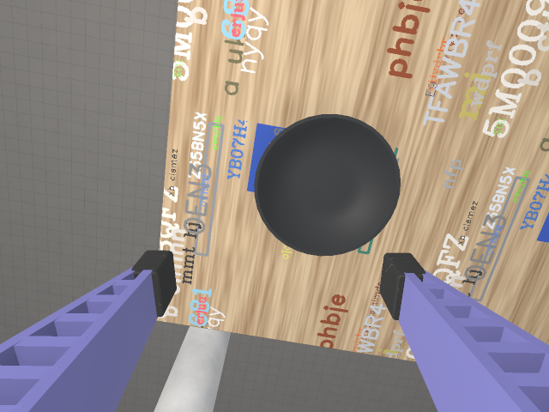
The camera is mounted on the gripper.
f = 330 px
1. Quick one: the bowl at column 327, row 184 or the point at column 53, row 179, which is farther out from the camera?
point at column 53, row 179
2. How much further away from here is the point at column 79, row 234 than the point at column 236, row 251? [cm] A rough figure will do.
74
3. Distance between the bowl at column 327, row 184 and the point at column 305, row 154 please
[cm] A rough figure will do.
4
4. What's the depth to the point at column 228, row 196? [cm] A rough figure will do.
33
